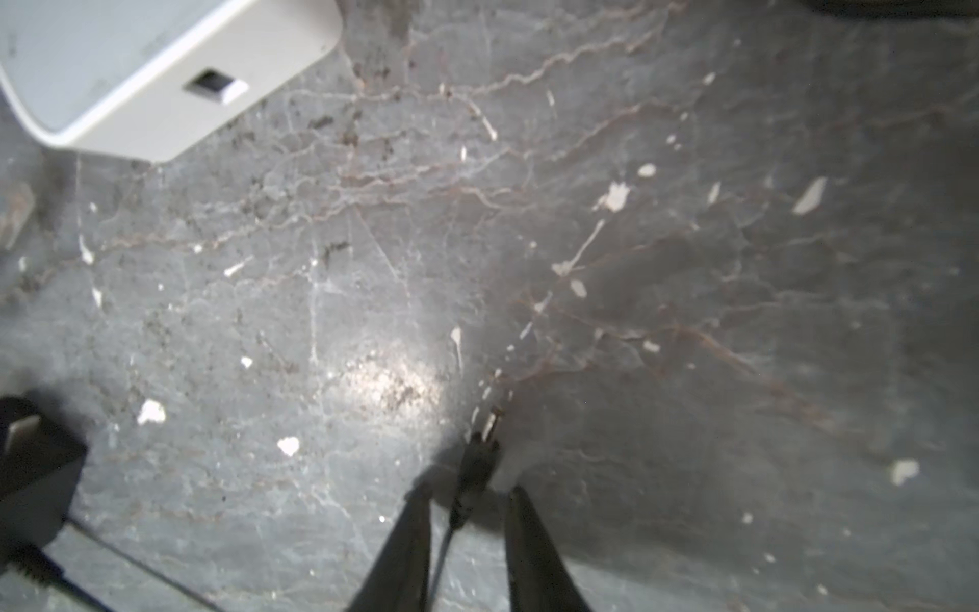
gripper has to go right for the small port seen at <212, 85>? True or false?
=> False.
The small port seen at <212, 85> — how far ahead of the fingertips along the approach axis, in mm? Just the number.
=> 29
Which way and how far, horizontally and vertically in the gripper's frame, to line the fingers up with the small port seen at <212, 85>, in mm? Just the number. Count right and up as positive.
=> [-57, 95]
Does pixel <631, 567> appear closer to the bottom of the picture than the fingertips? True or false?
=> True.
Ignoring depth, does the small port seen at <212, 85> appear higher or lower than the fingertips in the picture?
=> Higher.
